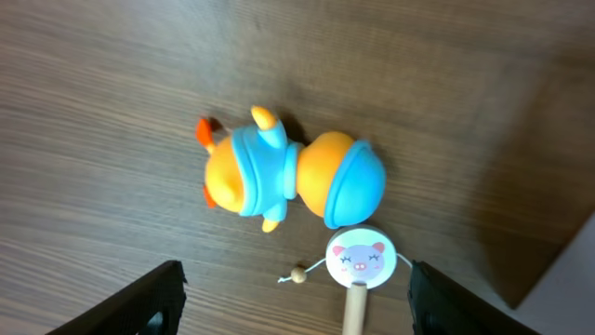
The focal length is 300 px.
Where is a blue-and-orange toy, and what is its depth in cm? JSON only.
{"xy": [263, 168], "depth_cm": 16.7}
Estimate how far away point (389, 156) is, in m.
0.201
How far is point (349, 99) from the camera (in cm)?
19.2
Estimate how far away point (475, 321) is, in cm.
6.1
